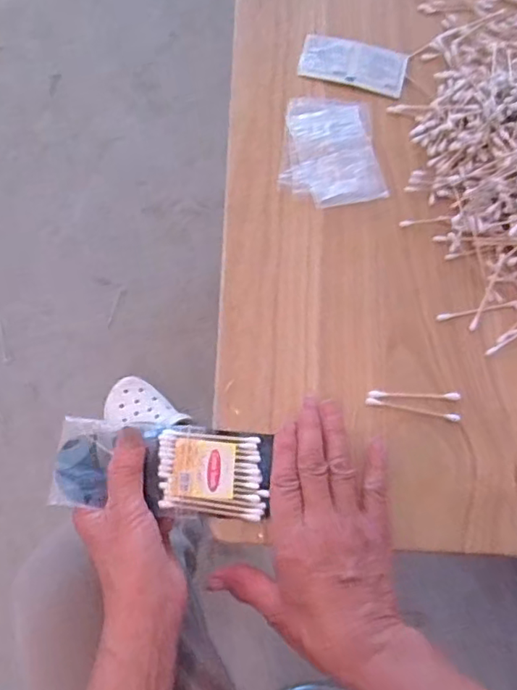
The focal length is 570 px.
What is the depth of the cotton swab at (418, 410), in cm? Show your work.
Endpoints: (364, 402), (461, 420)
Real size ≈ 7.6 cm
Size in the image = √((461 - 364)² + (420 - 402)²) = 99 px
Distance from the camera = focal length × real size / size in the image = 570 × 7.6 / 99 = 43.8 cm
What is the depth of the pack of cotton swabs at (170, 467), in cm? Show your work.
Endpoints: (54, 460), (270, 476)
Real size ≈ 15.3 cm
Size in the image = √((270 - 54)² + (476 - 460)²) = 217 px
Distance from the camera = focal length × real size / size in the image = 570 × 15.3 / 217 = 40.2 cm
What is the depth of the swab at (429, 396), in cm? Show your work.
Endpoints: (366, 395), (461, 396)
Real size ≈ 7.4 cm
Size in the image = √((461 - 366)² + (396 - 395)²) = 95 px
Distance from the camera = focal length × real size / size in the image = 570 × 7.4 / 95 = 44.4 cm
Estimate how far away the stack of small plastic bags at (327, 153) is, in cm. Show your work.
Endpoints: (330, 99), (330, 207)
Real size ≈ 9.7 cm
Size in the image = 207 - 99 = 108 px
Distance from the camera = focal length × real size / size in the image = 570 × 9.7 / 108 = 51.2 cm
